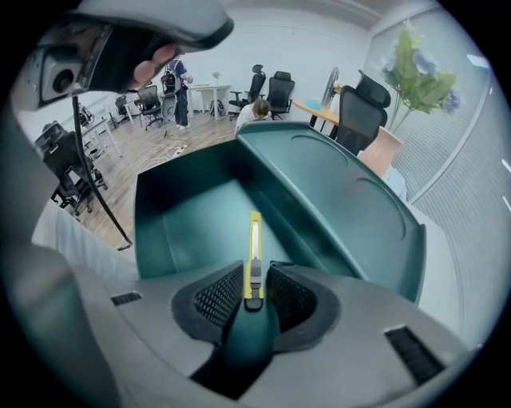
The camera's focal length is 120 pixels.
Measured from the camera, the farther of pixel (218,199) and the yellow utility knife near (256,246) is pixel (218,199).
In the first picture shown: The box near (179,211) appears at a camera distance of 14 centimetres.
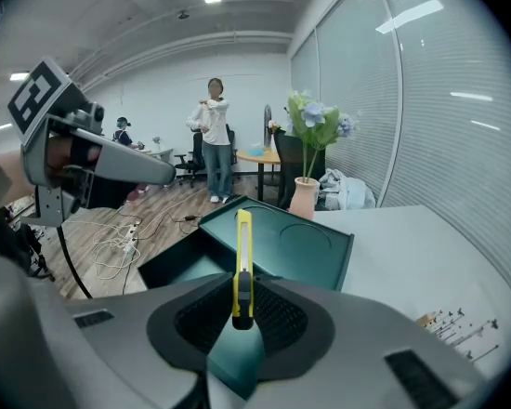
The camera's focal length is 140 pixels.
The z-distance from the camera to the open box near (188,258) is 24 centimetres.
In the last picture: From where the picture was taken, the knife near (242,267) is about 12 centimetres away.
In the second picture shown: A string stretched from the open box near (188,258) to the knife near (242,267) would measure 18 centimetres.
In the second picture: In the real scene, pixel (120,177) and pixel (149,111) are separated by 379 centimetres, point to point.
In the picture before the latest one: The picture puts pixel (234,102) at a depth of 216 centimetres.
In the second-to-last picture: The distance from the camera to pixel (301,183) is 10 centimetres.
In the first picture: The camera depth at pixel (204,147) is 13 centimetres.
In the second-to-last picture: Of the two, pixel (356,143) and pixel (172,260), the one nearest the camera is pixel (172,260).
